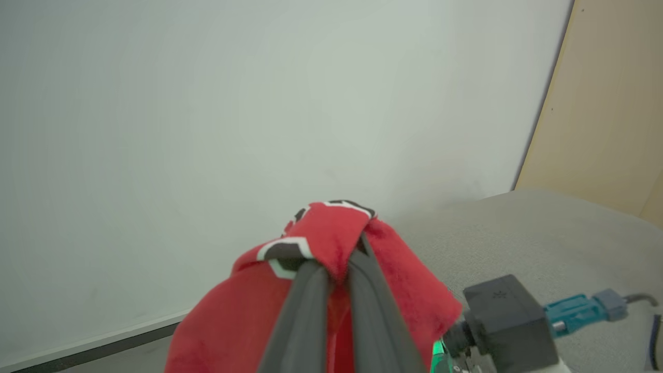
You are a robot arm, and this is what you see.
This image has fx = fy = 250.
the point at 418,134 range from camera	95 cm
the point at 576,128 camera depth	115 cm
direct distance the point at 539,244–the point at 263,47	80 cm
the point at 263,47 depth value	58 cm
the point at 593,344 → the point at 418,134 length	75 cm
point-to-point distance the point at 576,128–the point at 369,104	112 cm
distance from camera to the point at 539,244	59 cm
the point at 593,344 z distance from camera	37 cm
